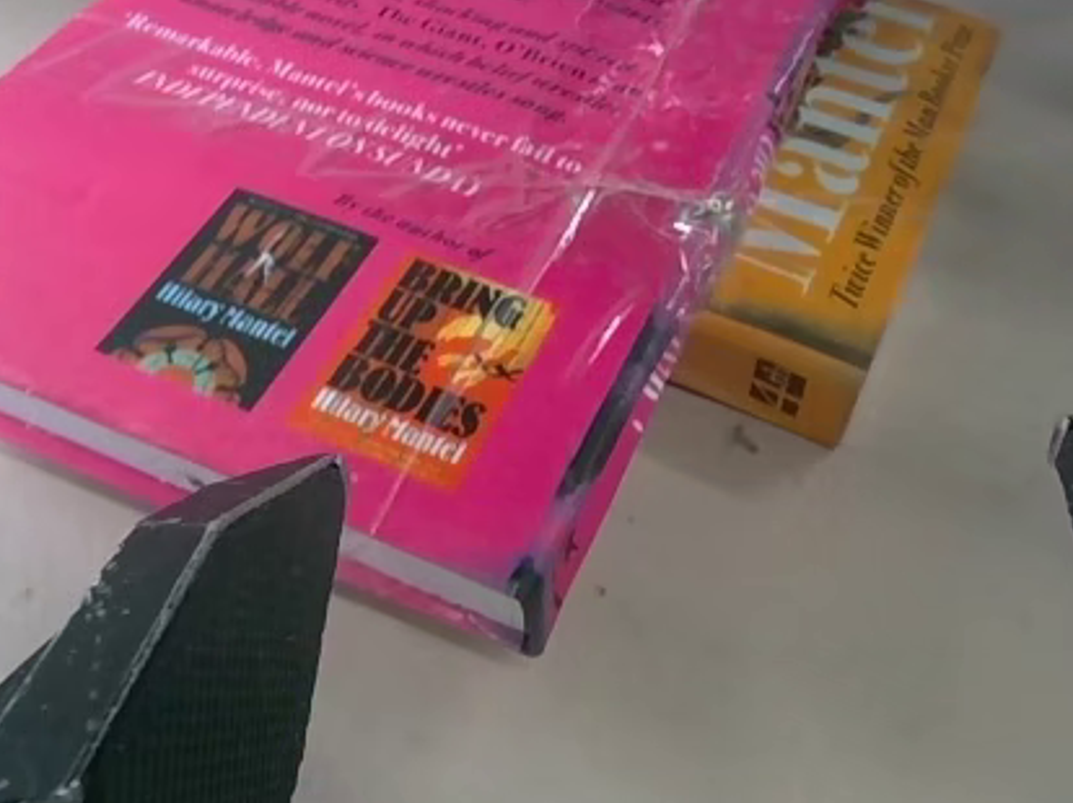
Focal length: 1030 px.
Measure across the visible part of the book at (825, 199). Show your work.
Real size ~ 3.4 cm
Edge pixels: (768, 175), (920, 241)
Apparent size = sqrt((920 - 768)**2 + (241 - 175)**2) = 166 px
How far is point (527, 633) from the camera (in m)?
0.159
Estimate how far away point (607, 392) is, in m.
0.170
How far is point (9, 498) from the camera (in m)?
0.182
